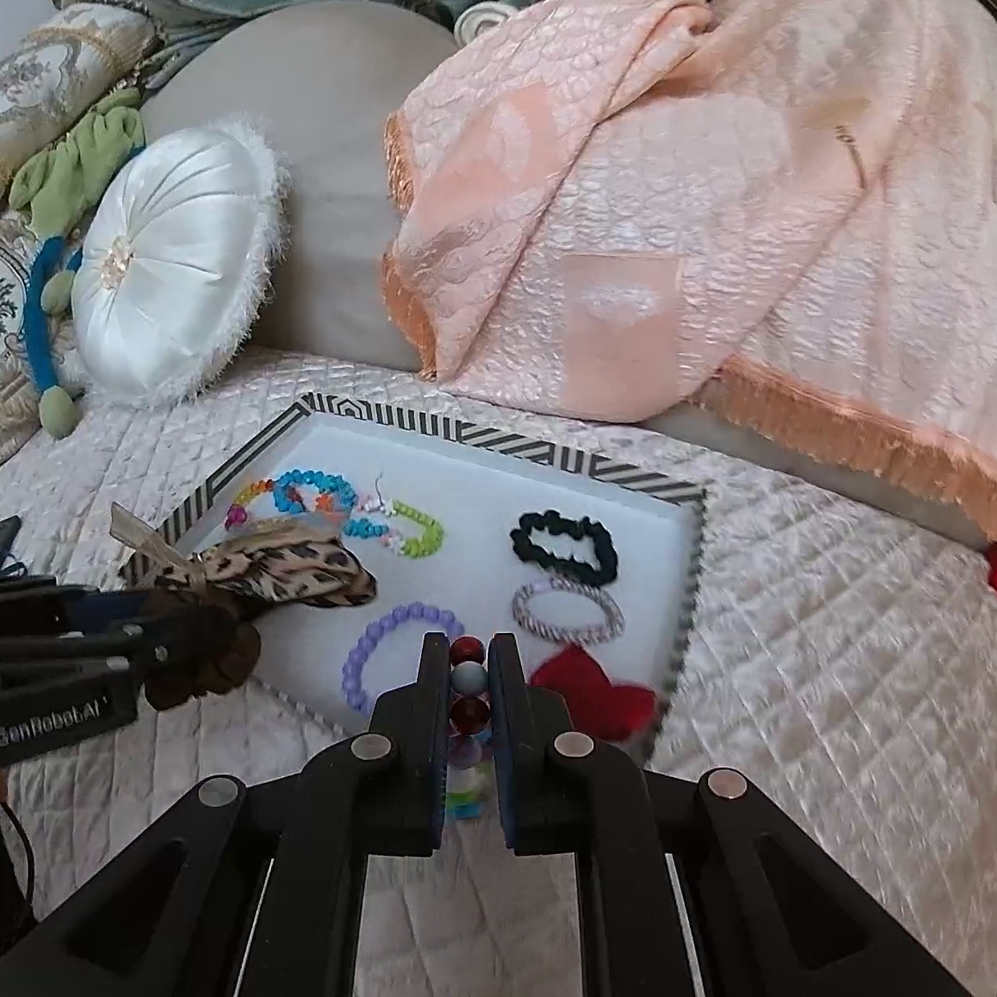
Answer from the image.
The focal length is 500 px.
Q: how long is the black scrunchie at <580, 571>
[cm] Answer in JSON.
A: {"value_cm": 6.8}
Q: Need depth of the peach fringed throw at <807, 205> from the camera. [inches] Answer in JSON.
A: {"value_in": 8.8}
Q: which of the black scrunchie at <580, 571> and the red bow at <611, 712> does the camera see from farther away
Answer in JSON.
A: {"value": "black scrunchie"}
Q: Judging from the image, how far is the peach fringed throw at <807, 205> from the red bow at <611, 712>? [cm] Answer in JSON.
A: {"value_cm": 34.9}
